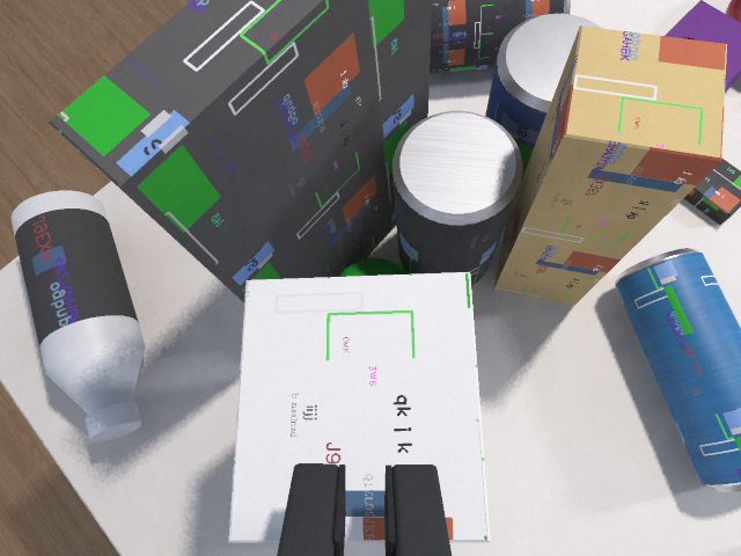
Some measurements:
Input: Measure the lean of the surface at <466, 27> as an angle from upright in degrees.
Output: 37
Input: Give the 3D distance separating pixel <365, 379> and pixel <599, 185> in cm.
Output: 12.8
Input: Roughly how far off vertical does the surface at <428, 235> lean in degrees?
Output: 0
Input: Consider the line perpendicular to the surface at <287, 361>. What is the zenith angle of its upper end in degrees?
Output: 0
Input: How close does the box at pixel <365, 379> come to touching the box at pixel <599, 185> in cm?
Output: 6.2
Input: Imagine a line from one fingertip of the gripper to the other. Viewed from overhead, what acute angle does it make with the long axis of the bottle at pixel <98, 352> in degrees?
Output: 66
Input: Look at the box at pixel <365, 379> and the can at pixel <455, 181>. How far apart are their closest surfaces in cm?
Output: 4.8
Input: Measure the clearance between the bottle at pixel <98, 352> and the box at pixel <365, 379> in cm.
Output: 11.2
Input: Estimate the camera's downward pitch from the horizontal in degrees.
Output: 71
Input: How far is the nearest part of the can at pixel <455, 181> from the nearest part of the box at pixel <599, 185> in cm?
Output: 0.5
